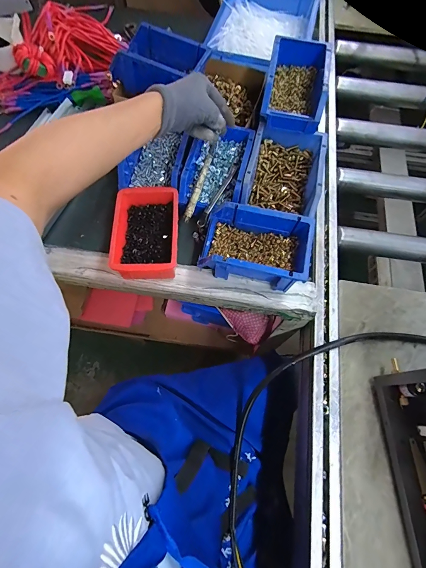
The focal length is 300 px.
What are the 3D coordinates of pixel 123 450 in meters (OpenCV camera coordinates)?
(-0.070, 0.131, 0.233)

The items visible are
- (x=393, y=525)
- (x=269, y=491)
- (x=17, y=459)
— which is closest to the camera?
(x=17, y=459)

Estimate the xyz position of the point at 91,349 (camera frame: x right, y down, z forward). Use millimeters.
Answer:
(-487, 263, 1181)

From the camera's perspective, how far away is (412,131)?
0.689 meters

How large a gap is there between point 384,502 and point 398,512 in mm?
20

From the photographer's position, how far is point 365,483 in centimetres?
40.4

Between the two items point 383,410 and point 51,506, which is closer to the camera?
point 51,506

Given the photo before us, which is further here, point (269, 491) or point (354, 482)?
point (269, 491)

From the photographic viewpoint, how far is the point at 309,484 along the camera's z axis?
408 millimetres

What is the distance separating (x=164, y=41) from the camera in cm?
55.7

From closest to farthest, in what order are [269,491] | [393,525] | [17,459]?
[17,459] → [393,525] → [269,491]

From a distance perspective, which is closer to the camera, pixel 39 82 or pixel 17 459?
pixel 17 459

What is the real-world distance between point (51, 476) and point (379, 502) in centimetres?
43.6

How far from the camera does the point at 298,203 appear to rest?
0.513 metres

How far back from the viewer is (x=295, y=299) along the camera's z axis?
473 millimetres

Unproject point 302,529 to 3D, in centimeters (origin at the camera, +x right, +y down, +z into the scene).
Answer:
(12.2, 33.6, 40.3)

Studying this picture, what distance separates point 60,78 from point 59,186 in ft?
1.518

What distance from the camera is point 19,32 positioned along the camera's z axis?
55.6cm

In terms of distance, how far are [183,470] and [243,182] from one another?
434mm

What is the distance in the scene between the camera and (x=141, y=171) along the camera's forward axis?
1.720 ft

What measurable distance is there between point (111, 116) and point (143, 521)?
36.8cm

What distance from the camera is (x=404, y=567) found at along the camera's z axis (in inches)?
14.53

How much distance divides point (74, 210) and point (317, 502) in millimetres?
592
